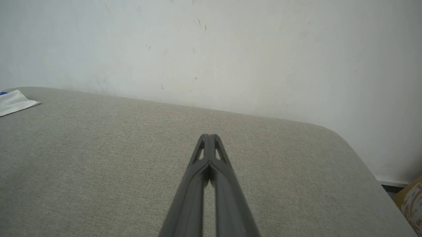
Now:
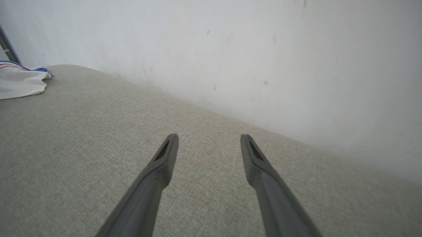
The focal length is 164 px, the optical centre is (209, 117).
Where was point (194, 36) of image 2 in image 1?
[140, 52]
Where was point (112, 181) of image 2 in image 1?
[114, 140]
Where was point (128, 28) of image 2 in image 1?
[80, 49]
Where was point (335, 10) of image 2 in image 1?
[220, 33]
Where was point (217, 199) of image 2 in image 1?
[174, 135]
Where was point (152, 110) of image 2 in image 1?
[121, 106]
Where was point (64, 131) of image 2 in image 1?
[64, 126]
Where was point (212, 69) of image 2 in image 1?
[158, 74]
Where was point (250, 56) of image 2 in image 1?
[182, 62]
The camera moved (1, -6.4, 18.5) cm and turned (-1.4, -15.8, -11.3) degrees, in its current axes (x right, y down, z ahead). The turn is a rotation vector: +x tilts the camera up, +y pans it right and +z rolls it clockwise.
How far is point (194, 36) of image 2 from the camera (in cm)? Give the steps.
In image 1: (140, 52)
Lens distortion: small
Corrected for the turn = (140, 52) rotated by (1.4, 15.8, 11.3) degrees = (201, 44)
Parallax in y = 44 - 36 = 8 px, too small to triangulate
Estimated depth ≈ 39.1 cm
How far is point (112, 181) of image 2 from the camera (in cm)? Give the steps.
In image 1: (114, 140)
Lens distortion: small
Corrected for the turn = (114, 140) rotated by (1.4, 15.8, 11.3) degrees = (165, 121)
Parallax in y = 121 - 181 = -60 px
Pixels from centre = 121 - 117 = 4 px
Depth = (focal length * move down - pixels from centre * move ahead) / parallax = (164 * (-6.4) - 4 * 18.5) / (-60) = (-1049.6 - 74) / (-60) = -1123.6 / (-60) = 18.7 cm
